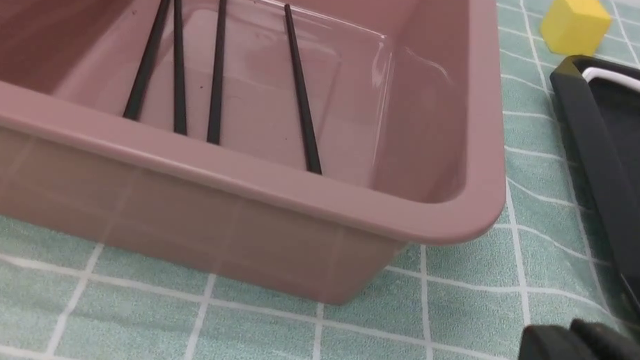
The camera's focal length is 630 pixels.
Query: Distance between the spot at (x=441, y=74) and the container at pixel (x=187, y=221) please
(in centimeters) Round it.
Result: The spot at (x=441, y=74) and the container at pixel (x=187, y=221) sit about 14 centimeters from each other.
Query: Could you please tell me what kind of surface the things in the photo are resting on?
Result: A green cloth with white grid lines
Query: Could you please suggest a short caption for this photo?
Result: Dark sticks in a pink bin
Query: What's the distance from my viewpoint to the spot at (x=422, y=221), in centimeters? Round it.
Result: From the lens, the spot at (x=422, y=221) is about 19 centimeters away.
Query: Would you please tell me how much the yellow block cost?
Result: Sorry, the photo can't tell me its price.
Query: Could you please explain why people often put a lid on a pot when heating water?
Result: A lid traps heat and steam, so the water boils sooner and less energy is wasted.
